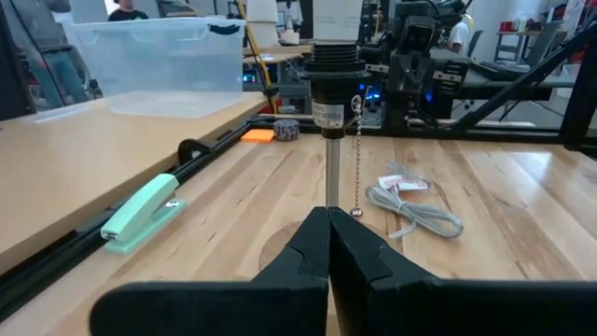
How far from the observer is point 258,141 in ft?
2.342

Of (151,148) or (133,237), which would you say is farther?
(151,148)

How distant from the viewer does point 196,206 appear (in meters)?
0.451

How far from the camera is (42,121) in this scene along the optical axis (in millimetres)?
904

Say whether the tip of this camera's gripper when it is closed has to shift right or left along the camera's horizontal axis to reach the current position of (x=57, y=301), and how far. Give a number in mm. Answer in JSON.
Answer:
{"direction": "left", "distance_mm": 249}

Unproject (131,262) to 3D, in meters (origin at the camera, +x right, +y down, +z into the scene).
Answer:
(-0.194, 0.105, 0.341)

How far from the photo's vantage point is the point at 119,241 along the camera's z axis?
357mm

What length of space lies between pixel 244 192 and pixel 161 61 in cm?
55.0

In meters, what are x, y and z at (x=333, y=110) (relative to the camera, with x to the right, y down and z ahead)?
(0.024, -0.045, 0.225)

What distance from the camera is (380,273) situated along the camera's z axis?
2.43 inches

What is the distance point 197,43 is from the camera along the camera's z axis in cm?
79.2

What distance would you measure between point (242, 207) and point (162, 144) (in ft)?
1.123

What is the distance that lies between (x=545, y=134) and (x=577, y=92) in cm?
9.7

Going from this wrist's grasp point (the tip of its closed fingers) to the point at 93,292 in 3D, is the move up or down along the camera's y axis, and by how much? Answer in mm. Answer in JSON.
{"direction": "down", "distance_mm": 104}

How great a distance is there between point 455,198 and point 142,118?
860 mm

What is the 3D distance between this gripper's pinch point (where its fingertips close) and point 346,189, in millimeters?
386

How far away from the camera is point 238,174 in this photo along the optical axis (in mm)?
552

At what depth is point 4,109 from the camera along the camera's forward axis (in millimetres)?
943

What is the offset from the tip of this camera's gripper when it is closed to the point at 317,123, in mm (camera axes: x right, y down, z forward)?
(3, -56, 128)

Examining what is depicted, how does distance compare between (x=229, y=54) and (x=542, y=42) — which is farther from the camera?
(x=542, y=42)

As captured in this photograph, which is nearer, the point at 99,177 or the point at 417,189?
the point at 417,189

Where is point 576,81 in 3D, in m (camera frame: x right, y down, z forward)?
(0.553, -0.179, 0.601)

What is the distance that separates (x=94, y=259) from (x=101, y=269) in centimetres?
2.4

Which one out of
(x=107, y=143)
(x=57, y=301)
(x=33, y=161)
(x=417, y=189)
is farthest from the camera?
(x=107, y=143)

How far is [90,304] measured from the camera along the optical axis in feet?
0.941

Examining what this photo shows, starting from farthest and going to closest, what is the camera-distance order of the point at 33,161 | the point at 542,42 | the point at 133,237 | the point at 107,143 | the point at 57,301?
the point at 542,42 → the point at 107,143 → the point at 33,161 → the point at 133,237 → the point at 57,301

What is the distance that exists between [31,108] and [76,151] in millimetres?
578
